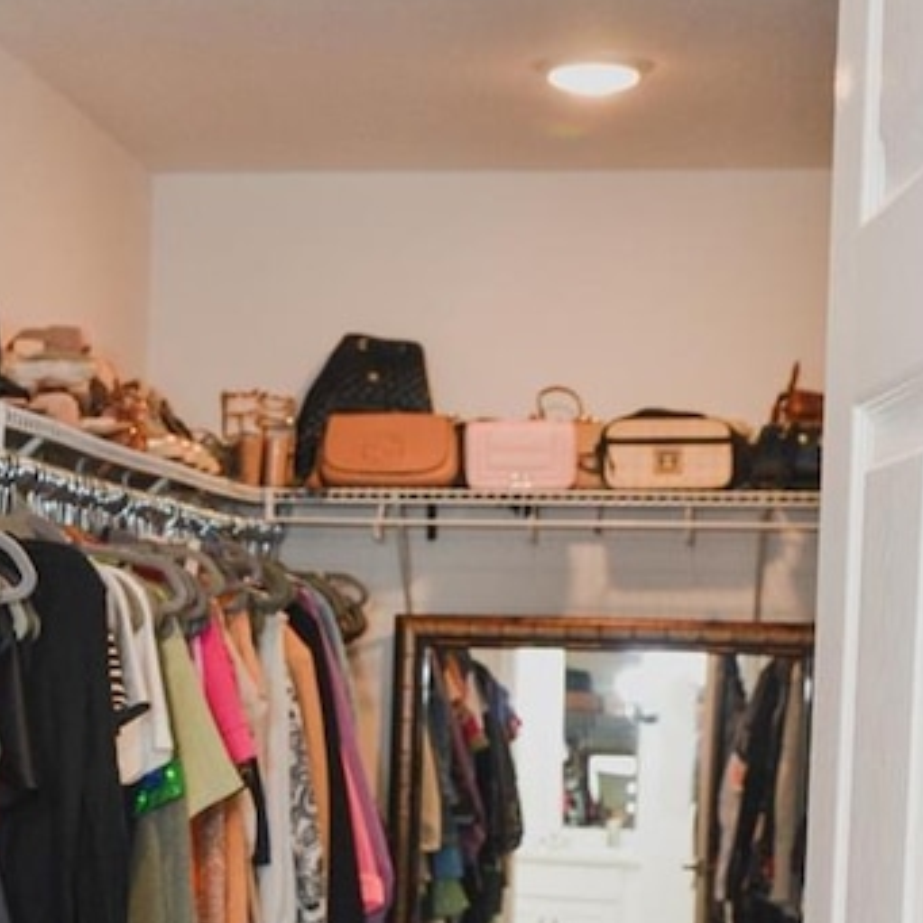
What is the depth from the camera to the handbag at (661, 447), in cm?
407.8
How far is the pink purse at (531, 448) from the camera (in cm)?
416.4
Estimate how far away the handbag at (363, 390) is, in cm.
451.2
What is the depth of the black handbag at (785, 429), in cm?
407.4
